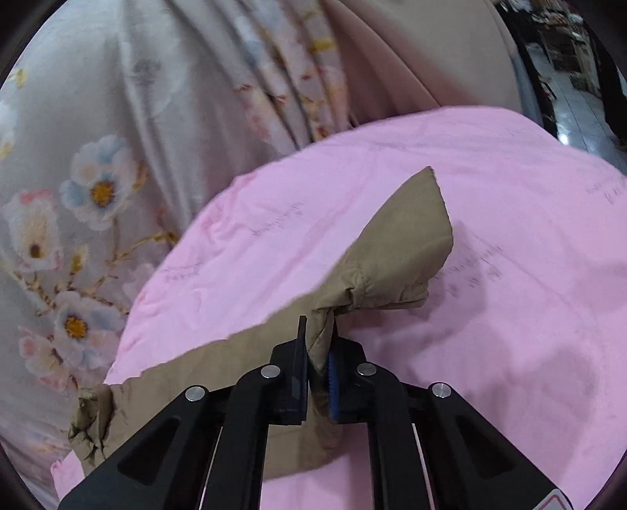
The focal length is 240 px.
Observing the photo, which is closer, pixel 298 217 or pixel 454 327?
pixel 454 327

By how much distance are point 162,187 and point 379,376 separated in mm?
489

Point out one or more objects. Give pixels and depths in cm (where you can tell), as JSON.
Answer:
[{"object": "pink sheet", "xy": [510, 235], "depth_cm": 14.1}, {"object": "flowered curtain", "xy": [98, 188]}]

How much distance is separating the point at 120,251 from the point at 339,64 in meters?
0.578

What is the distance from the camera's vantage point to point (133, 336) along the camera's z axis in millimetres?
404

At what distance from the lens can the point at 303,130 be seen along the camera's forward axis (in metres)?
0.451

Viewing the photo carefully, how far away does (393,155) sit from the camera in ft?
0.963

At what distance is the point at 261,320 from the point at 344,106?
0.458 m

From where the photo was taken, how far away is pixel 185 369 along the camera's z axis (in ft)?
0.736

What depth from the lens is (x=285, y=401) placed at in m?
0.070

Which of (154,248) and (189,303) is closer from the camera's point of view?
(189,303)

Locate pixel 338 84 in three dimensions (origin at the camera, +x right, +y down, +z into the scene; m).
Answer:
(0.047, -0.364, 0.392)

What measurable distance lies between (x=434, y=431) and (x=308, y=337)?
0.060 metres

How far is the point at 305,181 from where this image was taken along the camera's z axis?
1.224 feet

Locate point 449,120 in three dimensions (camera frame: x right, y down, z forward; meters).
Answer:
(0.233, -0.249, 0.319)

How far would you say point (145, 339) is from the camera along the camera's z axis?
1.233 feet

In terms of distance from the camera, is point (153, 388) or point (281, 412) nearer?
point (281, 412)

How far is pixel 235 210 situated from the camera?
1.377ft
